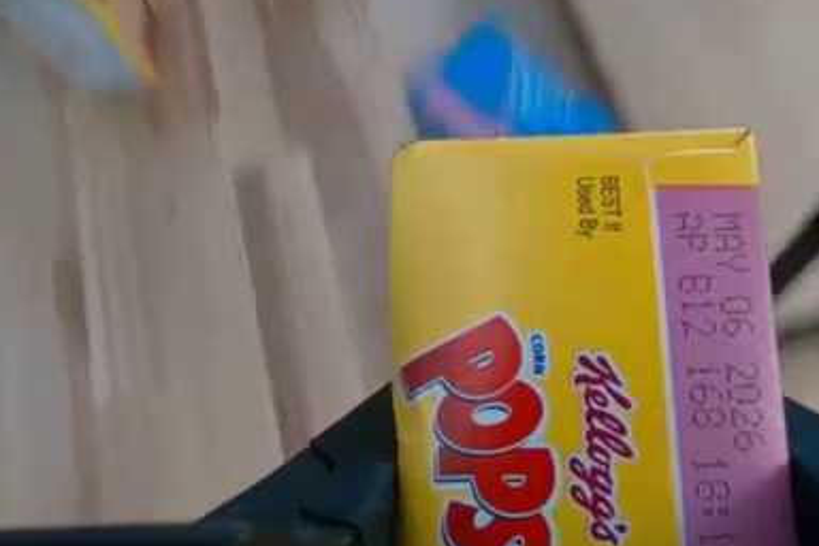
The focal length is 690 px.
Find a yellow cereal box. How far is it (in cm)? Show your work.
Pixel: (596, 510)
Endpoints: (395, 394), (779, 391)
Size in pixels = sqrt((779 - 395)**2 + (394 - 391)**2) = 384 px
True size ~ 3.8 cm
Distance from the camera = focal length * true size / size in pixels = 690 * 3.8 / 384 = 6.8 cm
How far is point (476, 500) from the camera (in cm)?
6.6
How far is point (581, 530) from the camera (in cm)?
6.4
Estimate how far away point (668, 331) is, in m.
0.068
